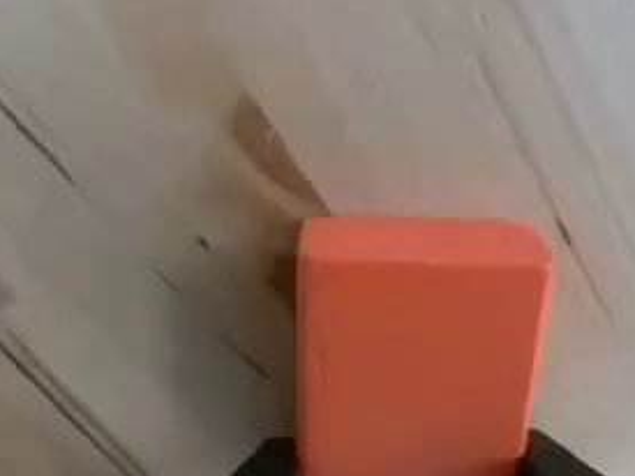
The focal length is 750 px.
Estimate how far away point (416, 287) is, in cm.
8.6
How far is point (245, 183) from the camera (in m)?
0.094
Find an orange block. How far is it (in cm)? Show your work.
Position in the image: (421, 289)
Opposite edges: (298, 428), (524, 433)
Size in the image = √((524 - 298)² + (433 - 428)²) = 226 px
Real size ≈ 2.8 cm
Depth = focal length · real size / size in the image = 750 · 2.8 / 226 = 9.3 cm
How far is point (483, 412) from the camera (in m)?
0.092
